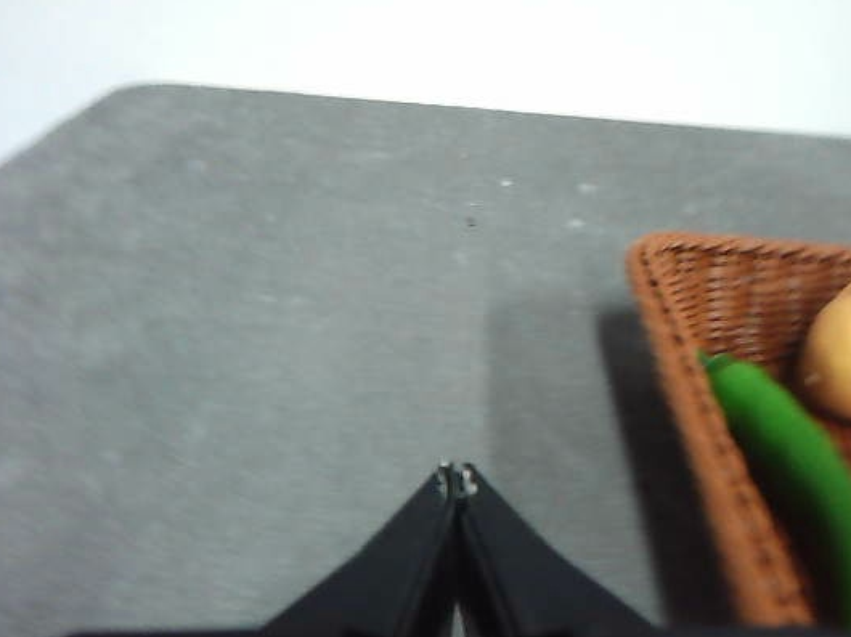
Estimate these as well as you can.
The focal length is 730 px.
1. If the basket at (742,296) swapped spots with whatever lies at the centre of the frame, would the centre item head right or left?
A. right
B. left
A.
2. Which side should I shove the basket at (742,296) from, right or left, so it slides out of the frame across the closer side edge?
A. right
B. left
B.
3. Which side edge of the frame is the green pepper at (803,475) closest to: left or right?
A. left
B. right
B.
